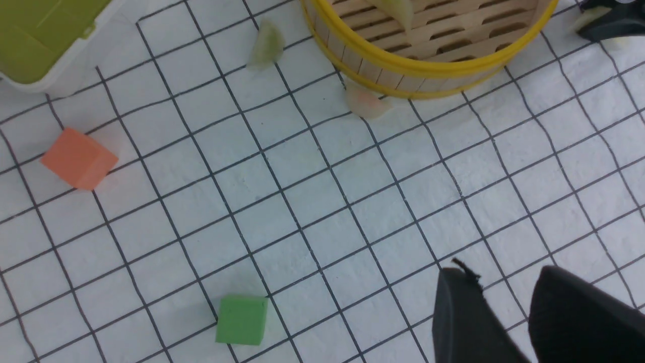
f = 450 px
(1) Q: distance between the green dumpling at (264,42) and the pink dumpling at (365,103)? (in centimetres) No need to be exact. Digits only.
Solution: 11
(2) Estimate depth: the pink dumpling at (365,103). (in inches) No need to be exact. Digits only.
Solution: 16
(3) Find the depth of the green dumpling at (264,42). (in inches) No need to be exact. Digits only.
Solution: 16
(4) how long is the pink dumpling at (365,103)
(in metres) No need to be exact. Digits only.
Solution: 0.04
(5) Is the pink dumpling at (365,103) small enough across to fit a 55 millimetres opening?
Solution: Yes
